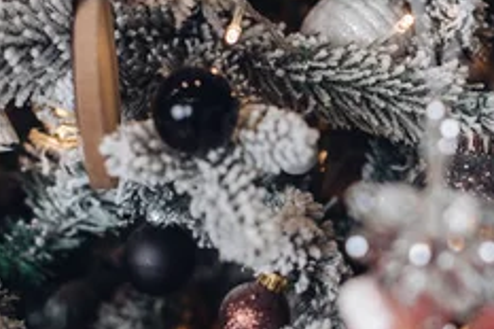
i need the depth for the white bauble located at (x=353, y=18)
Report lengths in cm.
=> 70.5 centimeters
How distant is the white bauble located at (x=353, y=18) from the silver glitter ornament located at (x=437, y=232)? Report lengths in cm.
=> 11.6 centimeters
